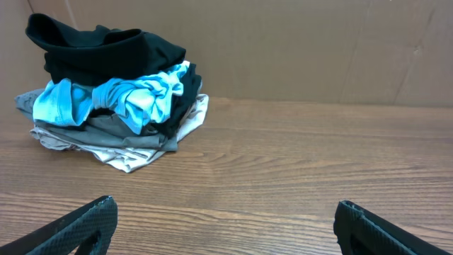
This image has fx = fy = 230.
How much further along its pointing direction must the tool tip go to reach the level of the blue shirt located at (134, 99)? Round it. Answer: 25 cm
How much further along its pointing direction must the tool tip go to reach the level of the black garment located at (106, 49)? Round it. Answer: 24 cm
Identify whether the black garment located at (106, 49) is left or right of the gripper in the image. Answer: left
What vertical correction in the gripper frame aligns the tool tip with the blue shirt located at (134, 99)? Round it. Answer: 4 cm down
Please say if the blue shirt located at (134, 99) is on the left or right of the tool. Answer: left
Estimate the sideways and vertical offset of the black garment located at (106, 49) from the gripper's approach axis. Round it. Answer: 16 cm left / 3 cm up
